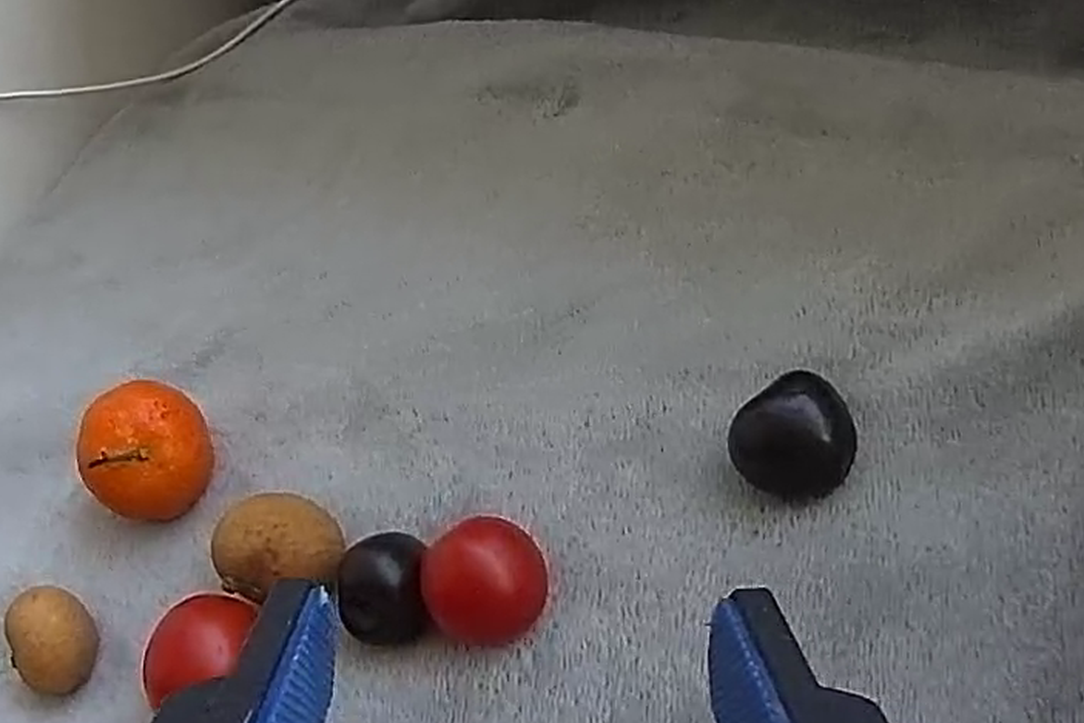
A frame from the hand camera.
**After swapping the positions of the red tomato at 486,577 and the lone plum in an editor, which side of the lone plum is the red tomato at 486,577 on, right or left?
A: right
B: left**
A

**In pixel coordinates, is x of the red tomato at 486,577 minus x of the lone plum positive or negative?
A: negative
B: positive**
A

